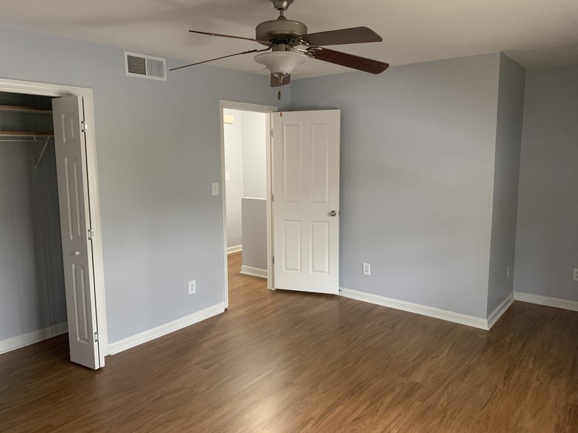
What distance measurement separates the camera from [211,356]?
344 cm

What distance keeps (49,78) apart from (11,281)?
5.81 ft

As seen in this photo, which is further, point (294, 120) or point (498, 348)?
point (294, 120)

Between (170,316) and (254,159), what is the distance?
3.34 metres

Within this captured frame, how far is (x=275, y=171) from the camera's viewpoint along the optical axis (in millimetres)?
4867

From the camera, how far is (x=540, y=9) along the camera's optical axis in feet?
8.29

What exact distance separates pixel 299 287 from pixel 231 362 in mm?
1747

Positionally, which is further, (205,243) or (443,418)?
(205,243)

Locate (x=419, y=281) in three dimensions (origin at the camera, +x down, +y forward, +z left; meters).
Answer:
(0.66, 4.27, -1.31)

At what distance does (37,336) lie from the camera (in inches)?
146

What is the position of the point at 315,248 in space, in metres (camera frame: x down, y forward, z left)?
(0.36, 4.81, -0.31)

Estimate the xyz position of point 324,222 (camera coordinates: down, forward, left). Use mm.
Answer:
(70, 4727, -399)

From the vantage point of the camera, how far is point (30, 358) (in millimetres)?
3381

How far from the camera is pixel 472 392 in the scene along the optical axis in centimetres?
288

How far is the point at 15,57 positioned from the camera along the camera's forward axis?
2795 mm

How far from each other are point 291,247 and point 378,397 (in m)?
2.31

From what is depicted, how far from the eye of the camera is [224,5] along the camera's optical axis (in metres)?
2.41

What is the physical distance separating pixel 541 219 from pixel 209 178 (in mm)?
3456

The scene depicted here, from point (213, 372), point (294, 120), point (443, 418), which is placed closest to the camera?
point (443, 418)

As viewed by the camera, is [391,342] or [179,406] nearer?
[179,406]

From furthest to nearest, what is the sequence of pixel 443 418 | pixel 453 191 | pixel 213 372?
pixel 453 191, pixel 213 372, pixel 443 418

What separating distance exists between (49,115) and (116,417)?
8.61ft

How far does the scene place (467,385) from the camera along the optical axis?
2967 millimetres
